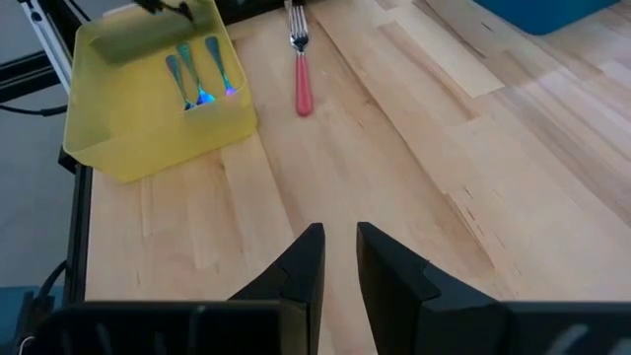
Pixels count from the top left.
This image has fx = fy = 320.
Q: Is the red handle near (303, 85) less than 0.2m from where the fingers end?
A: No
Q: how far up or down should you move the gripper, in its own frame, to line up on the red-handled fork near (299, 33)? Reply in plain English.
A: Around 0.091m up, I think.
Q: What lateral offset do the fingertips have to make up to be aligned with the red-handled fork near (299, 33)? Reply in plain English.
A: Estimate: 0.031m left.
